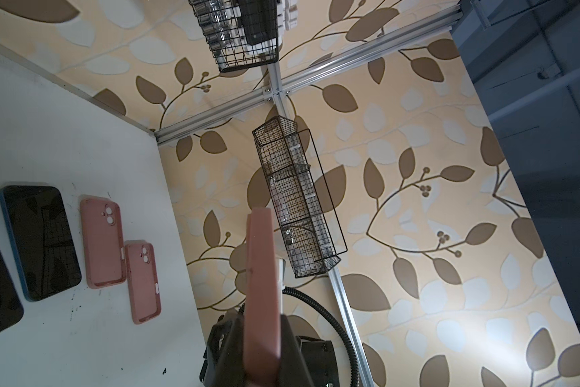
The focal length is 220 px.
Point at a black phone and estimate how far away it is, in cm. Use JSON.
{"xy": [32, 205], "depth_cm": 31.2}
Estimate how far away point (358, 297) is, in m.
0.634
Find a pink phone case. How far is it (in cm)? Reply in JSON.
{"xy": [99, 211], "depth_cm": 41.8}
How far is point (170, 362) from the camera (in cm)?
48.4
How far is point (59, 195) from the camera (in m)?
0.350
